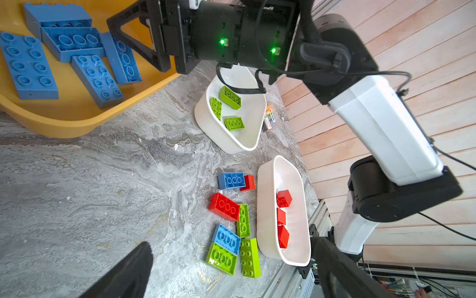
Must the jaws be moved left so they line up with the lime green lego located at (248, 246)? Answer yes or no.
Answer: no
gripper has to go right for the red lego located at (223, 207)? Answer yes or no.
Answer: no
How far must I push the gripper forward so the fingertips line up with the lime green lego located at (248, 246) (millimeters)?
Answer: The lime green lego located at (248, 246): 162 mm.
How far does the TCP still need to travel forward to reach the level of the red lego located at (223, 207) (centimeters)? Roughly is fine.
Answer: Still 19 cm.
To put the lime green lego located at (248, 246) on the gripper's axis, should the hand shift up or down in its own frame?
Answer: Go down.
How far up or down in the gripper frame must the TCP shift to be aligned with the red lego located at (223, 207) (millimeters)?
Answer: Move 149 mm down.
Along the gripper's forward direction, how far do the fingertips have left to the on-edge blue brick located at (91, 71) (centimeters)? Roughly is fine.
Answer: Something like 19 cm.
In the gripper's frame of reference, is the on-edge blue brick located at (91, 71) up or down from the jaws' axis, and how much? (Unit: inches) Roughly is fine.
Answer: It's 3 in up.
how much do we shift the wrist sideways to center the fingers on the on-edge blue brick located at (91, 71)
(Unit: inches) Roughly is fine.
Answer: 8 in to the left, roughly.
